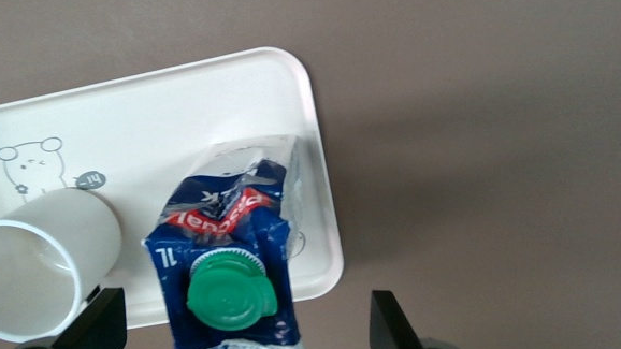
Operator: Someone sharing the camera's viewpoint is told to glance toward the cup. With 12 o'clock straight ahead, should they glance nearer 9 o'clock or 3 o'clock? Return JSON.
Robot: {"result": "9 o'clock"}
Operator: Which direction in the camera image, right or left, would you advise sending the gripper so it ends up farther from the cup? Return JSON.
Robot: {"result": "right"}
